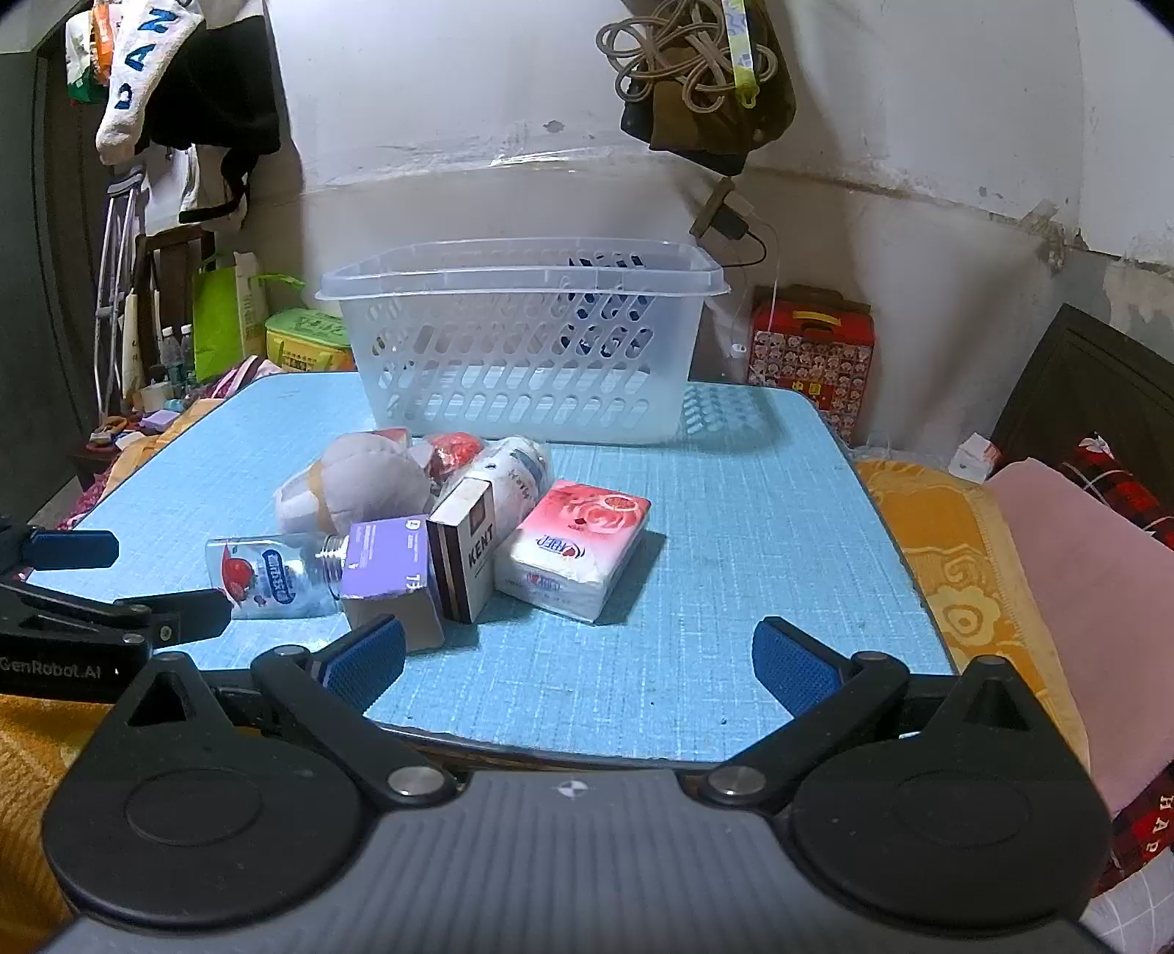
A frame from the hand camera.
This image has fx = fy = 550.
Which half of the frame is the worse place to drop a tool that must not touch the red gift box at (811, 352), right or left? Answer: Right.
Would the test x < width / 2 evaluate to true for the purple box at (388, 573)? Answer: Yes.
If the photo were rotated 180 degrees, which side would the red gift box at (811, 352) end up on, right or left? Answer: Left.
